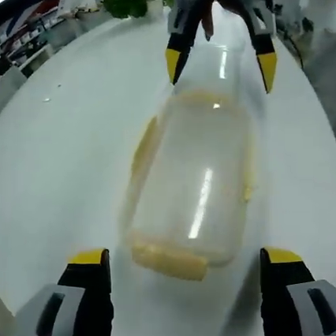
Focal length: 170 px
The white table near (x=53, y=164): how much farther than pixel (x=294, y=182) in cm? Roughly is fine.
Approximately 6 centimeters.
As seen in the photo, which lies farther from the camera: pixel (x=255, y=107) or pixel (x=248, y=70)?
pixel (x=248, y=70)
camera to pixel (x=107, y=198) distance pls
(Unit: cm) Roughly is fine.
That's 16 centimeters.
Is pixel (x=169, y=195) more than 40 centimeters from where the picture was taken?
no
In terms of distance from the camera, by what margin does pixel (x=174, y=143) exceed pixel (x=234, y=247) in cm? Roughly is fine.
Pixel (x=174, y=143) is farther by 6 centimeters.
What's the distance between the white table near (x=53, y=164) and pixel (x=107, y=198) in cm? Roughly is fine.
Best guess: 12 centimeters.
